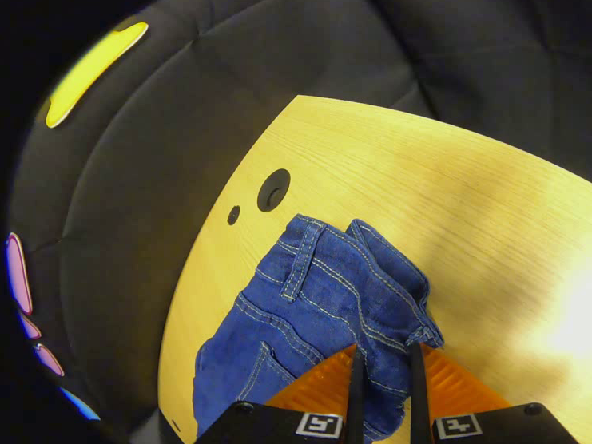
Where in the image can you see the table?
(509,230)

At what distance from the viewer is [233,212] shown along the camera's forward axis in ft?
1.180

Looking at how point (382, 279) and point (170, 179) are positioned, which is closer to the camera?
point (382, 279)

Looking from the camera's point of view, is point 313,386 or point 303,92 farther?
point 303,92

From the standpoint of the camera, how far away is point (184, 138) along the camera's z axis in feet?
1.039

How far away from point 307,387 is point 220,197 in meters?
0.364

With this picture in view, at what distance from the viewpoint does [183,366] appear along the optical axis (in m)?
0.383

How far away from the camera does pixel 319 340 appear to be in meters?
0.156

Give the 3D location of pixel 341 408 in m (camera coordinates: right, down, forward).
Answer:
(0.010, 0.077, 0.070)

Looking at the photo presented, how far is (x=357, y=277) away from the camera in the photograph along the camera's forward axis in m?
0.157

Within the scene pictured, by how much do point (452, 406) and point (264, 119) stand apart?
1.370ft

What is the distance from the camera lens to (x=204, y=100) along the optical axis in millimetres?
300

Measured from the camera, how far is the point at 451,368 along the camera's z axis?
82 millimetres

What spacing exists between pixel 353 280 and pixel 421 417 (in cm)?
10.8

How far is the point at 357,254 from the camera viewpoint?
0.540 feet

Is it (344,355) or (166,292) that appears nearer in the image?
(344,355)

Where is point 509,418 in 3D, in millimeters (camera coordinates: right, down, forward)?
(55, 67, 33)
